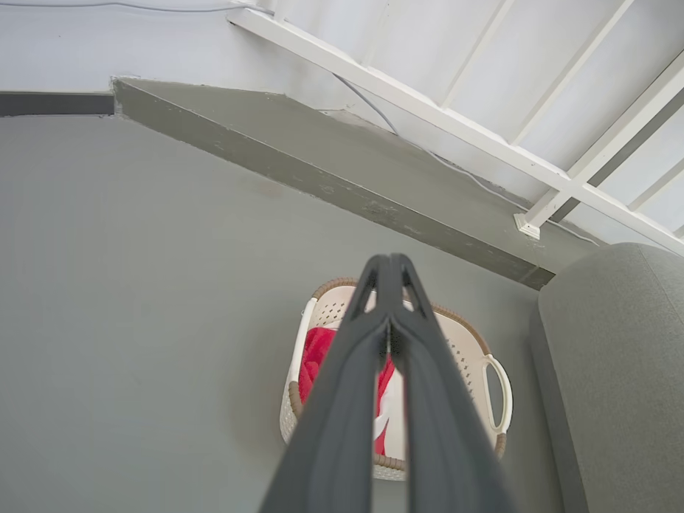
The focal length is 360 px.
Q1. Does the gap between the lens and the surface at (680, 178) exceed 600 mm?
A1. Yes

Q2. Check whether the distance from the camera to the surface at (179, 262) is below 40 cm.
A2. No

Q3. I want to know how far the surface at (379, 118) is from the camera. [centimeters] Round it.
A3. Its depth is about 101 cm.

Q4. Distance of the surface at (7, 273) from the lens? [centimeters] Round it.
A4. I'd estimate 49 cm.

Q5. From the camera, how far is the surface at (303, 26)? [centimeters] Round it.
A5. I'd estimate 79 cm.

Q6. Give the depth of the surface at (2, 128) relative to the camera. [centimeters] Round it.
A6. It's about 63 cm away.

